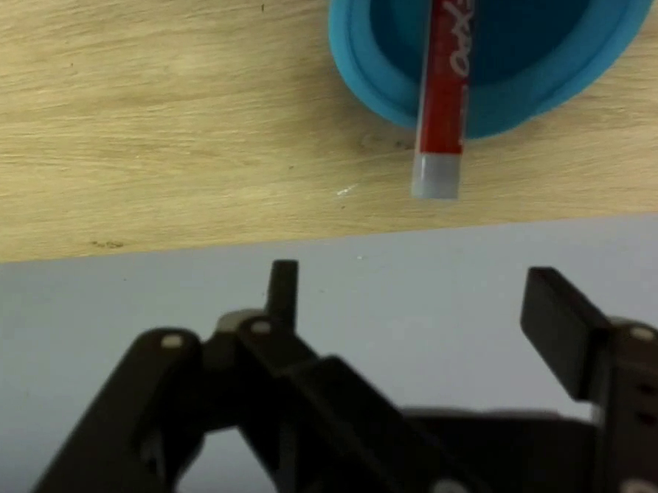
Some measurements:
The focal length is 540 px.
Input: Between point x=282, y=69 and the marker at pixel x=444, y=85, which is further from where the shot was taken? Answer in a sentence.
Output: Of the marker at pixel x=444, y=85 and point x=282, y=69, the one sitting further away is point x=282, y=69.
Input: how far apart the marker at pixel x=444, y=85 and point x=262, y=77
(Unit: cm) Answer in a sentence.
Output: The distance of the marker at pixel x=444, y=85 from point x=262, y=77 is about 11.9cm.
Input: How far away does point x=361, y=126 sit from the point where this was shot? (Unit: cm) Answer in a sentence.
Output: Seen from the camera, point x=361, y=126 lies at a depth of 31.1cm.
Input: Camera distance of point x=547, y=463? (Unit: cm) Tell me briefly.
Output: The scene depth at point x=547, y=463 is 8.7cm.
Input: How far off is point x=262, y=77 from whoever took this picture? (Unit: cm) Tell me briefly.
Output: From the viewpoint of this photo, point x=262, y=77 is 28.1cm away.
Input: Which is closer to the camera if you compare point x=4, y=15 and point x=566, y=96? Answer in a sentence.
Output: Of point x=4, y=15 and point x=566, y=96, the camera is closer to point x=566, y=96.
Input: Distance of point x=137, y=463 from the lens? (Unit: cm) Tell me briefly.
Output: The distance between the lens and point x=137, y=463 is 7.9cm.
